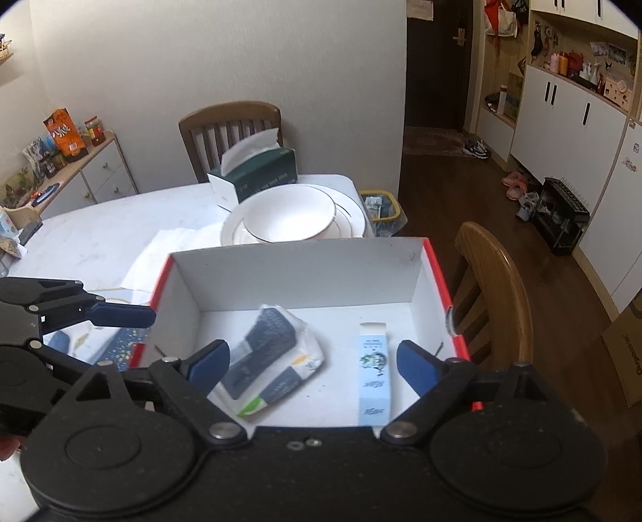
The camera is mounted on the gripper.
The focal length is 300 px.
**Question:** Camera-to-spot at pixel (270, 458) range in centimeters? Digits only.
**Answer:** 4.8

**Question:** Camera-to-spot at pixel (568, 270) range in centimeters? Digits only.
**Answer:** 130.4

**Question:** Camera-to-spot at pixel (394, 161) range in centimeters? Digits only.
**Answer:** 124.9

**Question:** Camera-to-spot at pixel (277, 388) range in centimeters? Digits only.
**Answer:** 28.6

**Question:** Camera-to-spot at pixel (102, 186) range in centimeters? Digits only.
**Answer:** 100.4

